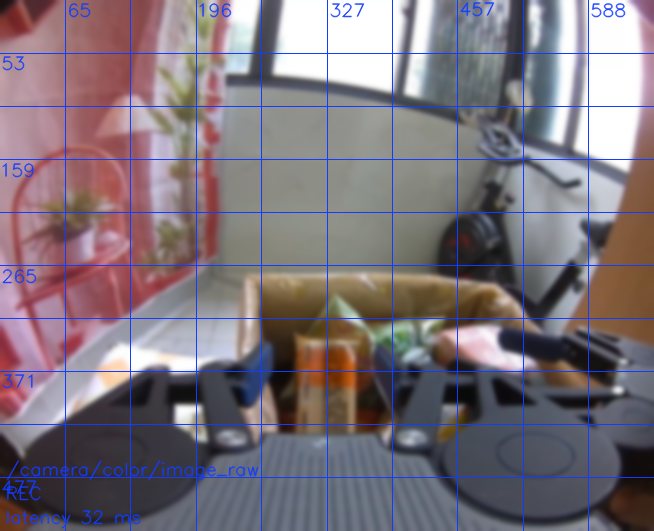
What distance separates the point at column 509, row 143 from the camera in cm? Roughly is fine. Estimated at 110 cm.
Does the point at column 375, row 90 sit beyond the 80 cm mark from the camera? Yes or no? Yes
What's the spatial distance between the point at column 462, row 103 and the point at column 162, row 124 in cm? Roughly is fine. Close to 157 cm.
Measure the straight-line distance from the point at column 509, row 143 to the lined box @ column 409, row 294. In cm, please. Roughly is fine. Close to 123 cm.
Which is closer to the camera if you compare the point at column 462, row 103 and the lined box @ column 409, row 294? The lined box @ column 409, row 294 is closest.
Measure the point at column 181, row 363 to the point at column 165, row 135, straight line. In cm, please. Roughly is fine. My estimate is 79 cm.
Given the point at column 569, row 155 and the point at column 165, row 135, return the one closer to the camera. Going with the point at column 165, row 135.
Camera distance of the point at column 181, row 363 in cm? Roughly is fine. Estimated at 43 cm.
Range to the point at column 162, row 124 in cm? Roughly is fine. That's 81 cm.
